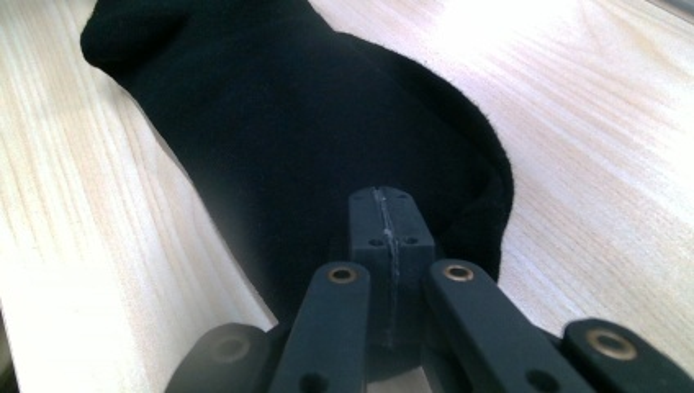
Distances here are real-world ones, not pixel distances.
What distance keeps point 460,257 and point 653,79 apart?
117 millimetres

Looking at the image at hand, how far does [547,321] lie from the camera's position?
9.9cm

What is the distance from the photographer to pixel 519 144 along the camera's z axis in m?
0.127

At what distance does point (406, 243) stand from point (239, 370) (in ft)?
0.128

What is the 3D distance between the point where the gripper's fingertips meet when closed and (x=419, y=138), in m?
0.030

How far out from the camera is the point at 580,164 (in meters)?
0.122

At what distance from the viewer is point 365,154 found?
0.374 ft

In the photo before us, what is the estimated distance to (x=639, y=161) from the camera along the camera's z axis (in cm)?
12.1

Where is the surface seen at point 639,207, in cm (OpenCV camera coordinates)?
(9.4, 0.4, 11.3)

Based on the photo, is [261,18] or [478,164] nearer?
[478,164]

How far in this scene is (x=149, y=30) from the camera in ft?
0.517

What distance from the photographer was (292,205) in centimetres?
10.4

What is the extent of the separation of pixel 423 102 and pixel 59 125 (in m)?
0.151

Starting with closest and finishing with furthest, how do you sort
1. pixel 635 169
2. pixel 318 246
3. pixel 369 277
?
1. pixel 369 277
2. pixel 318 246
3. pixel 635 169

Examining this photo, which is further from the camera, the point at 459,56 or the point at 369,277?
the point at 459,56

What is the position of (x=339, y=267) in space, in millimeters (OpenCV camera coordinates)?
(-1, 14, 68)

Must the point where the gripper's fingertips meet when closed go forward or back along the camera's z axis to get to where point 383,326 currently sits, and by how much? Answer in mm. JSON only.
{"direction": "back", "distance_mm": 39}

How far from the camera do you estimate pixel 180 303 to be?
108 mm

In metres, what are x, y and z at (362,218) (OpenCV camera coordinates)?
(0.004, 0.005, 0.082)

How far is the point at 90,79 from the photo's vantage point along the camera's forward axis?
16.2 centimetres

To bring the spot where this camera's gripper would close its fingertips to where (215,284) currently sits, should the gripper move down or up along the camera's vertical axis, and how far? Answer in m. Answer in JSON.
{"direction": "down", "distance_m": 0.021}

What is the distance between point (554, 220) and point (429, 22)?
10.3 centimetres

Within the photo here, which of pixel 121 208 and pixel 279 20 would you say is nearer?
pixel 121 208

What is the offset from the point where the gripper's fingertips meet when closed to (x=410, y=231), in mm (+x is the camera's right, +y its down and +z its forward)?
(5, 1, -37)

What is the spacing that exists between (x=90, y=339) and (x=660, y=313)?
16.4cm

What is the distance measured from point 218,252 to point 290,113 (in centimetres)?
5.4

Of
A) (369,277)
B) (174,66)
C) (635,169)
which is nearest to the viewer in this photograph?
(369,277)
